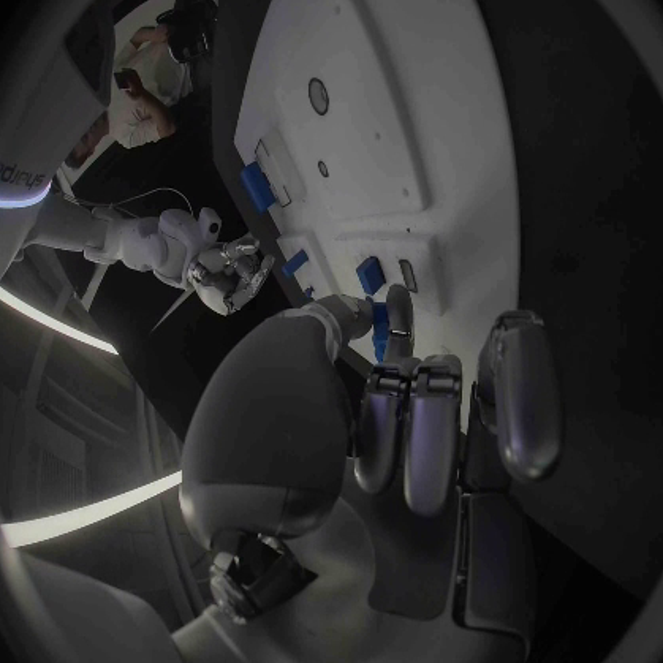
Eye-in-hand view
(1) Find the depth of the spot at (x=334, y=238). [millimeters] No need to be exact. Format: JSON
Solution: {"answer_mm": 246}
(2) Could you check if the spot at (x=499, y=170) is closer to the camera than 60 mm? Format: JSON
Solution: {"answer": false}
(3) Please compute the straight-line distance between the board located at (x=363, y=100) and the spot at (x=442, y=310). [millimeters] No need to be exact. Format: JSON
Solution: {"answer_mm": 131}
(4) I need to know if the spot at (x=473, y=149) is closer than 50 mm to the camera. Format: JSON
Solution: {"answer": false}
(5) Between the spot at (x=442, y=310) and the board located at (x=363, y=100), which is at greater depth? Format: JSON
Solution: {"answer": "spot at (x=442, y=310)"}
